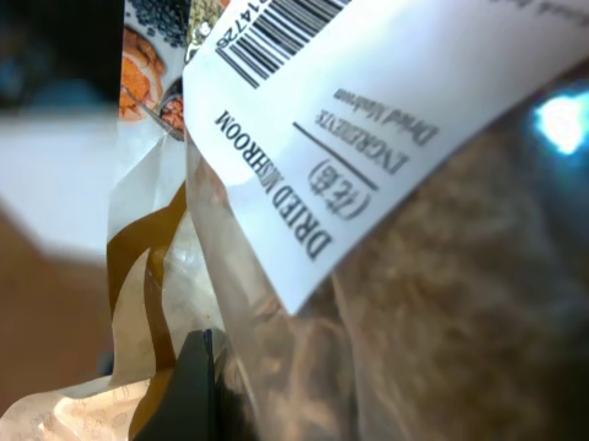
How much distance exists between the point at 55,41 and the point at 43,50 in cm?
3.5

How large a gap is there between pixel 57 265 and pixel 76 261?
0.194 feet

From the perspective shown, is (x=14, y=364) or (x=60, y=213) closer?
(x=14, y=364)

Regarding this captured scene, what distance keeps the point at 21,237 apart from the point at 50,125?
1.071ft

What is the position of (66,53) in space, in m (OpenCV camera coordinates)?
(-0.510, -0.376, 0.877)

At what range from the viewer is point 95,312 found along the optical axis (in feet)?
2.745

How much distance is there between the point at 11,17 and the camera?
864 mm

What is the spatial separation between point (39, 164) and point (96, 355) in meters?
0.450

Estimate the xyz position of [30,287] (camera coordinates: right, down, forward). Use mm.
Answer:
(-641, 162, 950)

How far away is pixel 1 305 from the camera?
930mm

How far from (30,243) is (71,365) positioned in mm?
439

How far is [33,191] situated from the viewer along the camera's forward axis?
0.893 m

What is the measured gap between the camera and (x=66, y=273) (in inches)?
37.50

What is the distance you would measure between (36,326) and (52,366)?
13.7cm

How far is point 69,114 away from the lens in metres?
0.875

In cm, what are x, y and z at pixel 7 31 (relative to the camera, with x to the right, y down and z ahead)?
(-64.0, -42.4, 87.0)

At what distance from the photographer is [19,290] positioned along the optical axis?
95.0 cm

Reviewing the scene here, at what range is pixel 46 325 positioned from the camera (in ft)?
2.780

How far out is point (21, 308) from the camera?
0.905 metres
